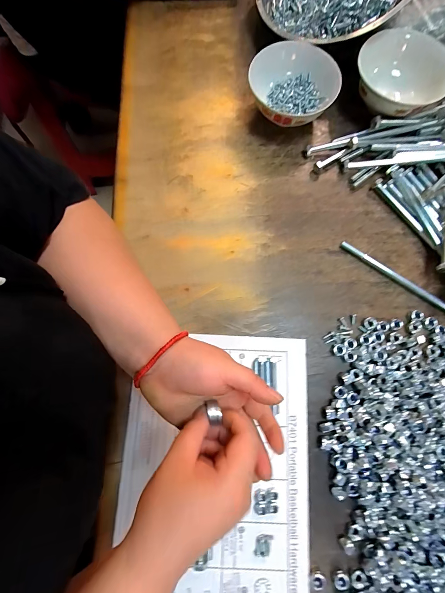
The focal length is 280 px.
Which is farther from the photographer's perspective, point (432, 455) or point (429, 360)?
point (429, 360)

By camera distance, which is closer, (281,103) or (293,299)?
(293,299)

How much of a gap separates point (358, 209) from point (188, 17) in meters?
0.45

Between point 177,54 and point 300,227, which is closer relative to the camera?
point 300,227

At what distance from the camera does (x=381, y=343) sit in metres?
0.37

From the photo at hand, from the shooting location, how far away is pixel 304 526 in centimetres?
33.0

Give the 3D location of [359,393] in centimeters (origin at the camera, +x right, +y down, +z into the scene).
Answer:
(17.3, 12.3, 35.3)

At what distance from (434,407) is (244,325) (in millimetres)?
249

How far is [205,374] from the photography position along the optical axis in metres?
0.24

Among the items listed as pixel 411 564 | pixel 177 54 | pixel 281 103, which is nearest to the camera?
pixel 411 564

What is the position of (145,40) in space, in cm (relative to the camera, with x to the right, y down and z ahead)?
(-13.2, -44.2, 48.1)

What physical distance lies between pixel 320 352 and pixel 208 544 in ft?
0.81

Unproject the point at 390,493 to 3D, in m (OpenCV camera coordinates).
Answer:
(0.191, 0.224, 0.317)

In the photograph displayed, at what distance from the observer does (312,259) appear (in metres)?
0.41

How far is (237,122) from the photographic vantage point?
45.1cm

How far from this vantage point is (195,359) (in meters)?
0.24

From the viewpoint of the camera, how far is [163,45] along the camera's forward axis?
48.2cm

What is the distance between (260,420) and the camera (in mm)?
267

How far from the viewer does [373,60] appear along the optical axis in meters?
0.43

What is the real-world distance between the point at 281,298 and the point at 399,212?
22.9cm

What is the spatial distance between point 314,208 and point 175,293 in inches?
9.76

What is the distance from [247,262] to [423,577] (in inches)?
15.96

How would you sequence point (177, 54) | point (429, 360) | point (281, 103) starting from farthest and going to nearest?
1. point (177, 54)
2. point (281, 103)
3. point (429, 360)
